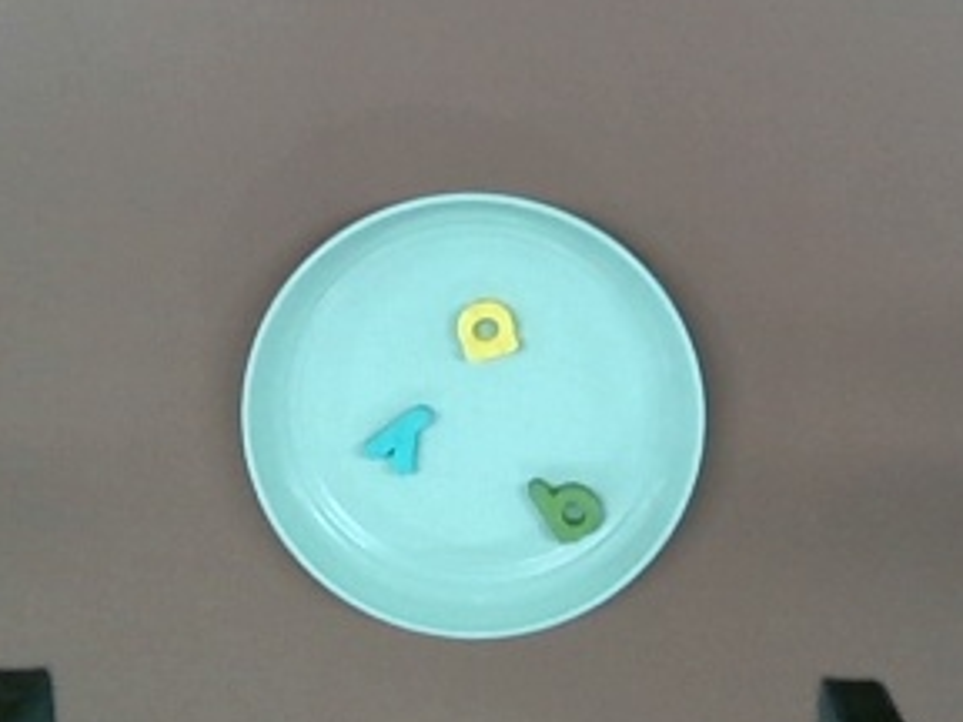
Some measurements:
width across the green plate: 200 millimetres
depth at the green plate: 585 millimetres
